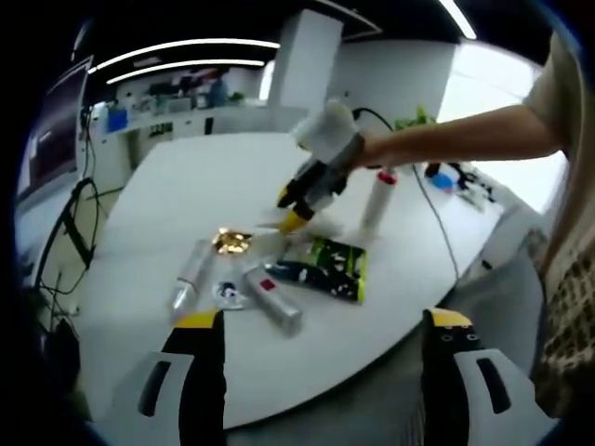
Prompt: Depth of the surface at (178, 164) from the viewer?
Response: 528 mm

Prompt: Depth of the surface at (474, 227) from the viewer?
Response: 580 mm

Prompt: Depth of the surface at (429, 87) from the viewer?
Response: 1663 mm

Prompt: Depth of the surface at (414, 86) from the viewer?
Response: 1824 mm

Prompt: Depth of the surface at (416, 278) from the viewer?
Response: 319 mm

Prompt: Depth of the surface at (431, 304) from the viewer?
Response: 272 mm

